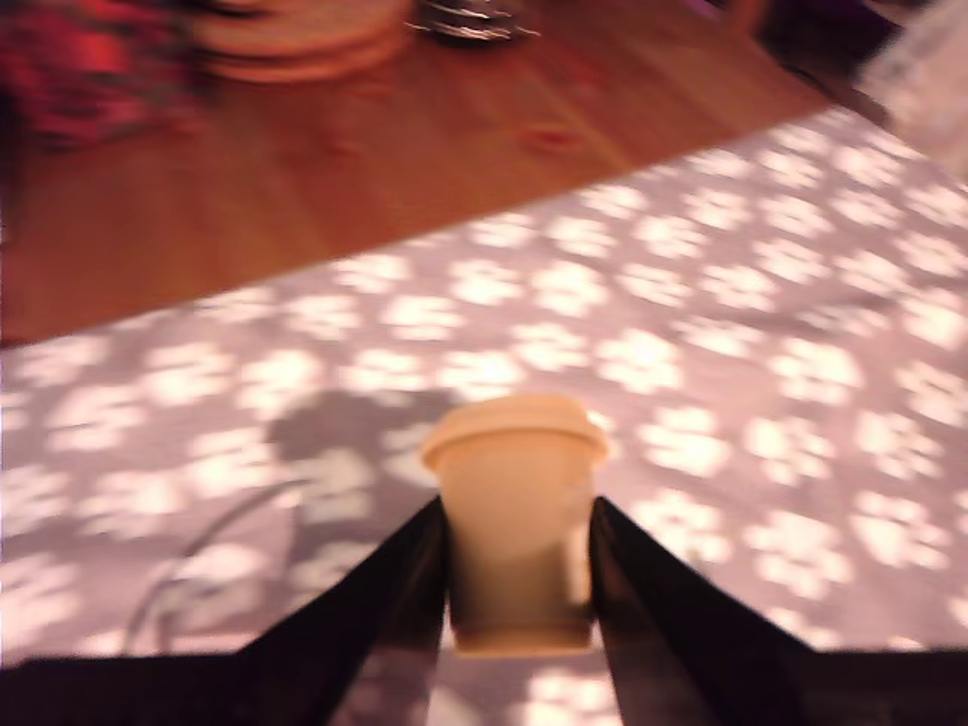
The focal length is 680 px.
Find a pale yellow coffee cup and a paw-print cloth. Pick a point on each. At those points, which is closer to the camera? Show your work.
Pale yellow coffee cup: pixel (511, 460), depth ≈ 11.6 cm
Paw-print cloth: pixel (750, 303), depth ≈ 33.6 cm
Depths: 11.6 < 33.6
Closer to the camera: pale yellow coffee cup
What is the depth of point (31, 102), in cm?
38.1
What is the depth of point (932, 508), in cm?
26.3
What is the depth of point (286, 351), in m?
0.305
